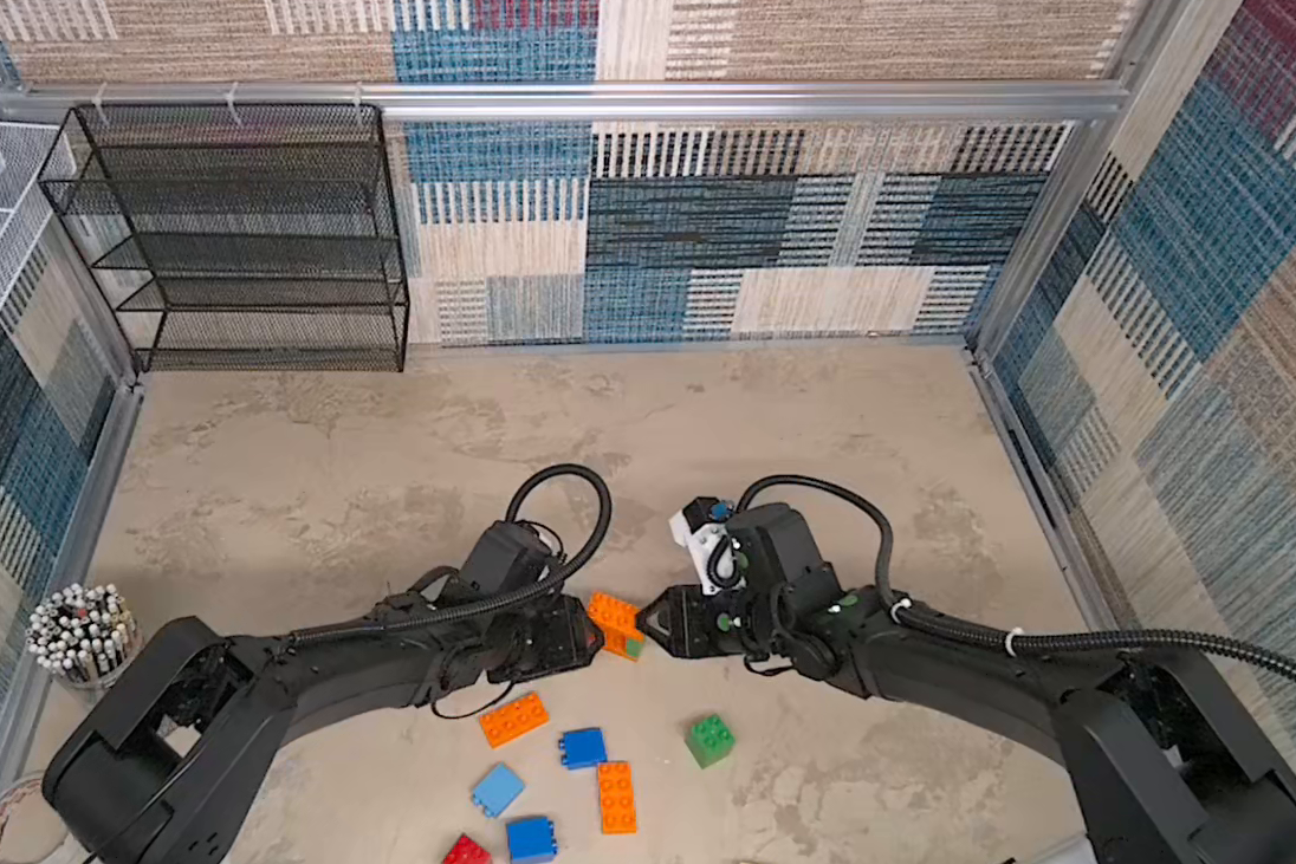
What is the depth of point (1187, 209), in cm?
88.9
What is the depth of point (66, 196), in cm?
92.6
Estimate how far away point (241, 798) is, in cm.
48.1
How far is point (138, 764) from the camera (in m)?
0.485
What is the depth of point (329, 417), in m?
1.172
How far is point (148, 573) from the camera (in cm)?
102.7
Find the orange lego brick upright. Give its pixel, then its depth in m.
(616, 805), 0.849 m
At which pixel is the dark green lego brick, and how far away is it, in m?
(711, 739), 0.858 m
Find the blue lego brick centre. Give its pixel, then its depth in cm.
(584, 748), 89.5 cm
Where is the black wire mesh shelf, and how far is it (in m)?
(220, 235), 1.120 m
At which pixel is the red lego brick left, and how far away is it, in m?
(466, 863), 0.788 m
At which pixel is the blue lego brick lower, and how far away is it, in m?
(532, 839), 0.821 m
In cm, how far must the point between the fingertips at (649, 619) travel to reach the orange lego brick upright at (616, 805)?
17.9
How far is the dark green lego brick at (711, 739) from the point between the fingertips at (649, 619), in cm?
12.7
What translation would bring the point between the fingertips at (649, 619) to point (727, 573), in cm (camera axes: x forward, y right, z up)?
-9.2, 5.8, 6.1
